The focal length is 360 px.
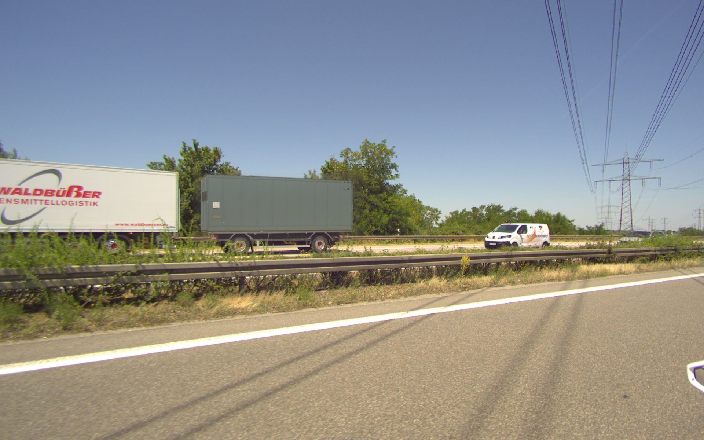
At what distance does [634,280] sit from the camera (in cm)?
1030

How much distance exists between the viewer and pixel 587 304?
7047mm

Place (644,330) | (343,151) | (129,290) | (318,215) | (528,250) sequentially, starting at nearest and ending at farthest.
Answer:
(644,330) < (129,290) < (528,250) < (318,215) < (343,151)

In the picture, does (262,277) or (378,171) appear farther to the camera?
(378,171)

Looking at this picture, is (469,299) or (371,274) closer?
(469,299)

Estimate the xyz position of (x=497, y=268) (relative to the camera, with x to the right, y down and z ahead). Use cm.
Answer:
(421, 129, 1062)

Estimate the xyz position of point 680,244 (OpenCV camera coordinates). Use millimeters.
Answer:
(14496, 940, 16047)

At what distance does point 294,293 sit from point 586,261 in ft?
39.0

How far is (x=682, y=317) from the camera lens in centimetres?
614

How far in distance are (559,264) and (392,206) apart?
82.5ft

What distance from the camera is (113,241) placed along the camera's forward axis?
605 cm

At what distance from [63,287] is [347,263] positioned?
518 cm

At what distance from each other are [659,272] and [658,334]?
31.2ft

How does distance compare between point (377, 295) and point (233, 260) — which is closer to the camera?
point (233, 260)

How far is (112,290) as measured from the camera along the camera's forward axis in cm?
623

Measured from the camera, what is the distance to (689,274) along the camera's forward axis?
11850 mm

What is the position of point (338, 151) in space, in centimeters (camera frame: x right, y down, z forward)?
(-149, -642, 3394)

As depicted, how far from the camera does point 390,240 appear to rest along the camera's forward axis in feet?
114

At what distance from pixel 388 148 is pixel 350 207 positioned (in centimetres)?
1648

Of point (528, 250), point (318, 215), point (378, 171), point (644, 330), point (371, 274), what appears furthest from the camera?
point (378, 171)

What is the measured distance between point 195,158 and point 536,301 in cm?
2594

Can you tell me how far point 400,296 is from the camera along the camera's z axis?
7802 millimetres

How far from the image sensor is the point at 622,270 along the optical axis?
1287cm
